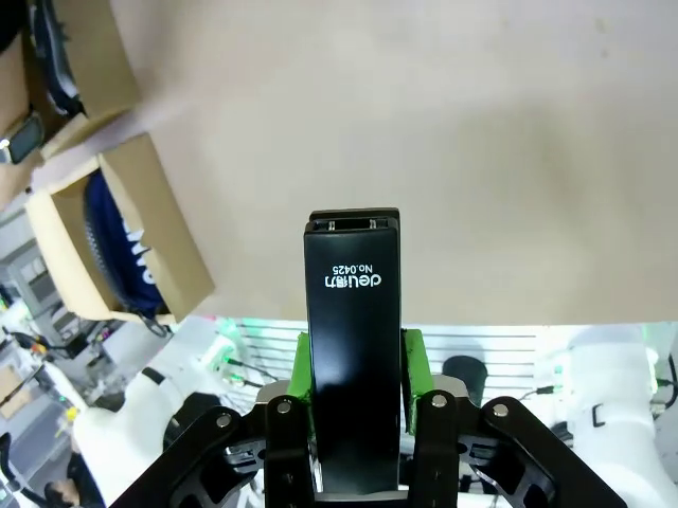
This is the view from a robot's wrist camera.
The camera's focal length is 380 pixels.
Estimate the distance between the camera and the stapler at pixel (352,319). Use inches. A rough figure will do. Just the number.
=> 5
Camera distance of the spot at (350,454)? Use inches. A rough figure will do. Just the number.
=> 5
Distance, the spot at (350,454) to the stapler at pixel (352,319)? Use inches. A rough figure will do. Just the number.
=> 2
